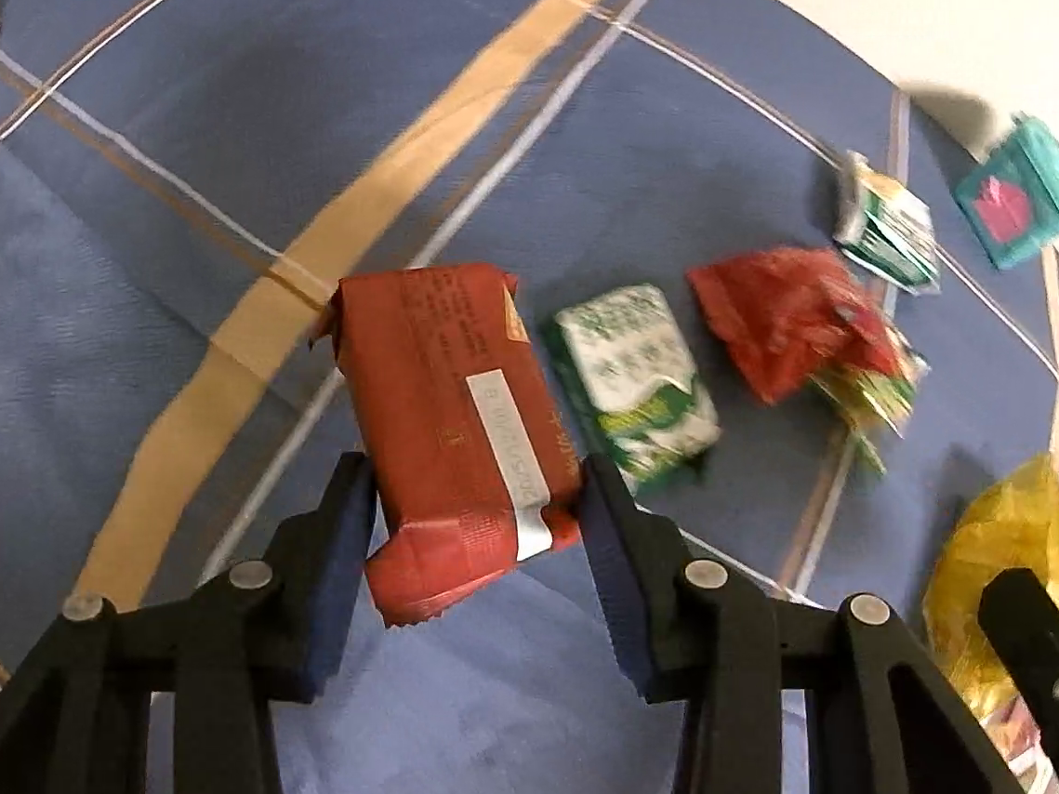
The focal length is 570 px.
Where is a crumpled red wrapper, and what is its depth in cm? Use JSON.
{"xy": [781, 316], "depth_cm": 19.2}
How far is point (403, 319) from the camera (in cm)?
12.7
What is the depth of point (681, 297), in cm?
22.4
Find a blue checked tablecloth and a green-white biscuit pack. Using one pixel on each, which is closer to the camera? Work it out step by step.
Blue checked tablecloth: at (149, 205), depth ~ 21.0 cm
Green-white biscuit pack: at (637, 381), depth ~ 18.3 cm
Compare the depths: 18.3 < 21.0
Closer: green-white biscuit pack
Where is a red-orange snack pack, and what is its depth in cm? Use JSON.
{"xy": [460, 418], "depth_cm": 11.8}
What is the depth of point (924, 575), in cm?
18.9
